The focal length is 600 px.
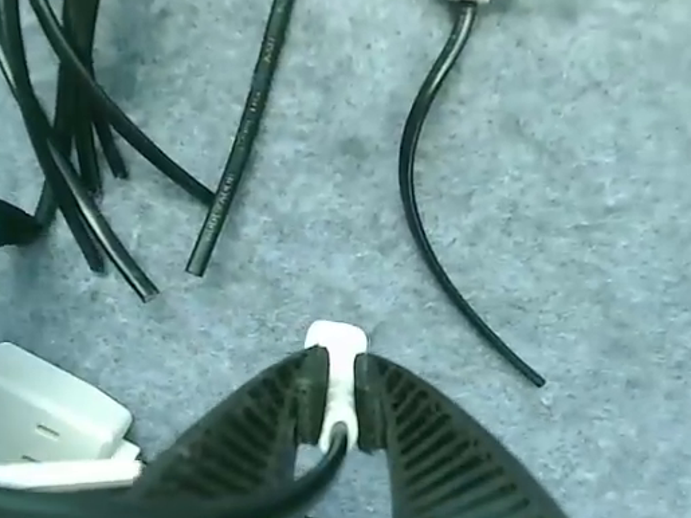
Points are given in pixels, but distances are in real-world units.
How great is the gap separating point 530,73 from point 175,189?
0.361 feet

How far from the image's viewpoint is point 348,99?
176 millimetres

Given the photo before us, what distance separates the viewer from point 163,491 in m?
0.087

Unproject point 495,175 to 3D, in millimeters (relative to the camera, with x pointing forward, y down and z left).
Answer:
(177, -25, -44)

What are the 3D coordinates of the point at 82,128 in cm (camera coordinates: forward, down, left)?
(17.6, -3.7, 7.4)

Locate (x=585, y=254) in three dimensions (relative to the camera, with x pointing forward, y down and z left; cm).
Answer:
(17.9, -0.1, -7.3)

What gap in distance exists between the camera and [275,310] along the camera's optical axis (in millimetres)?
192

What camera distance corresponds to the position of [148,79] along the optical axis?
18.0cm

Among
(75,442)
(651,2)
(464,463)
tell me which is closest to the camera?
(464,463)

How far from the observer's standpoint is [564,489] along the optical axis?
0.640 ft

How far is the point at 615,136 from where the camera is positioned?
0.171 meters

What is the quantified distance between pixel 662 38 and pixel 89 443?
20.5 centimetres

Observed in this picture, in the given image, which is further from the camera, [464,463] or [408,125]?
[408,125]

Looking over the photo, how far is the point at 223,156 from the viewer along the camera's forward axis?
18.3cm

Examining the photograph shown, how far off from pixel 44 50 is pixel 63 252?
60 mm

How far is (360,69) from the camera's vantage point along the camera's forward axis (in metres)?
0.174

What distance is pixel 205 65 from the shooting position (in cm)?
17.8

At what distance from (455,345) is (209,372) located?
3.11 inches

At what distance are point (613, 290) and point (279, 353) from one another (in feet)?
0.347

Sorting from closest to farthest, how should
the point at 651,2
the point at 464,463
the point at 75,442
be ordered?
the point at 464,463, the point at 651,2, the point at 75,442

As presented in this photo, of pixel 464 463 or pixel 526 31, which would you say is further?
pixel 526 31

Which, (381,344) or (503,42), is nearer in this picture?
(503,42)

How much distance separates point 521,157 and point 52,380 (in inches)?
6.28
